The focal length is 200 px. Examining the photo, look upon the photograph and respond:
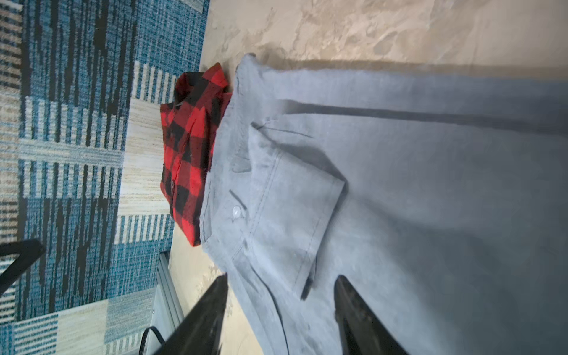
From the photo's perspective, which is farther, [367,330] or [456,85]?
[456,85]

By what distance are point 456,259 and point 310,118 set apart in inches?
4.61

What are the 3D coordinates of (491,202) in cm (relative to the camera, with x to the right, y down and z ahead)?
(9.5, 1.1, 9.0)

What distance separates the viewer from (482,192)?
0.092 m

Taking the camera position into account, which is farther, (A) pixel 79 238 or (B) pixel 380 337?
(A) pixel 79 238

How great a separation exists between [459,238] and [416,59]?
0.312 feet

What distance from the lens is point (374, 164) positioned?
0.426ft

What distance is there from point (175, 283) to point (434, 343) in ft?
1.557

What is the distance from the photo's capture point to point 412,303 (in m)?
0.107

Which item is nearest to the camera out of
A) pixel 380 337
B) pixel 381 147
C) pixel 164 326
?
pixel 380 337

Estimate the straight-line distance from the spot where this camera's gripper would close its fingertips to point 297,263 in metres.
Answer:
0.048

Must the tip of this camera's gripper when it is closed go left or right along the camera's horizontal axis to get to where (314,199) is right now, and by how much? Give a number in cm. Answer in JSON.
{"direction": "right", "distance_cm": 2.5}

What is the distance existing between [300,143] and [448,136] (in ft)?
0.302

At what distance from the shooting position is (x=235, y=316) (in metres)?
0.247

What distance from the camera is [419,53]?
116mm

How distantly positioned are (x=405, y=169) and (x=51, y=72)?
0.544m

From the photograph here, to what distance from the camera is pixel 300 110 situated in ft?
0.567

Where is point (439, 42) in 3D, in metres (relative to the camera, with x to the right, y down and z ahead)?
(0.087, -0.068, 0.109)

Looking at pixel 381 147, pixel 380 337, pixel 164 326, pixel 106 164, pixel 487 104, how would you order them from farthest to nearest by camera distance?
pixel 164 326 → pixel 106 164 → pixel 381 147 → pixel 487 104 → pixel 380 337

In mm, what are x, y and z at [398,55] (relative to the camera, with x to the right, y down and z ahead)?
(73, -70, 125)

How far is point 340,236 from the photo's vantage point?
13.9 centimetres

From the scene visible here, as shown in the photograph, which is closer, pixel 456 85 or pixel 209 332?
pixel 209 332

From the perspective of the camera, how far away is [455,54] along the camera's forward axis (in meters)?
0.104

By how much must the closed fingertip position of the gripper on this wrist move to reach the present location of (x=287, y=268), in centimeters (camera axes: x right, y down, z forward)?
(0.6, 1.1, 4.7)

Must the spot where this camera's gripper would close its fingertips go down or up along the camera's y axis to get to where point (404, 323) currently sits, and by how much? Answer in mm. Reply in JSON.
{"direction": "down", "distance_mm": 25}

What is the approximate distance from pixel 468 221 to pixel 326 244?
0.080 m

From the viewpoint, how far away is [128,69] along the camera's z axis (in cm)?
40.4
